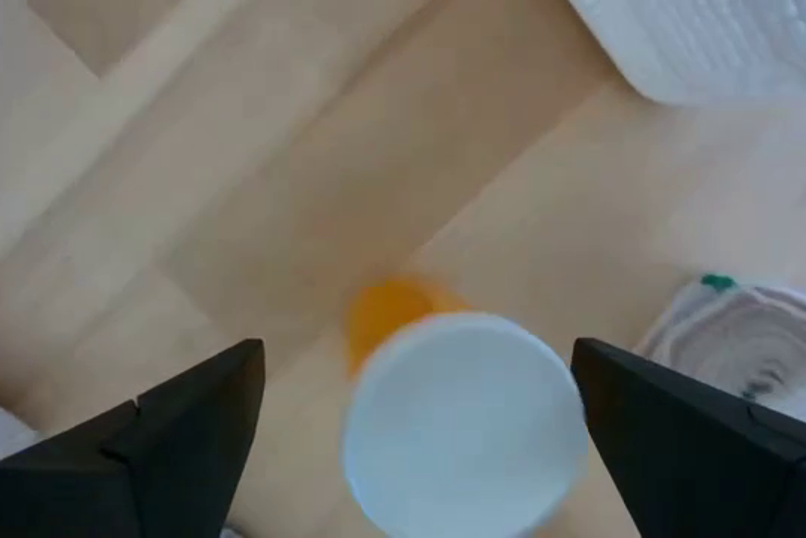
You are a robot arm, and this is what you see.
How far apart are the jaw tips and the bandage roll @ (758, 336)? approximately 114 millimetres
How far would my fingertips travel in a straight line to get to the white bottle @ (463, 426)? approximately 31 millimetres
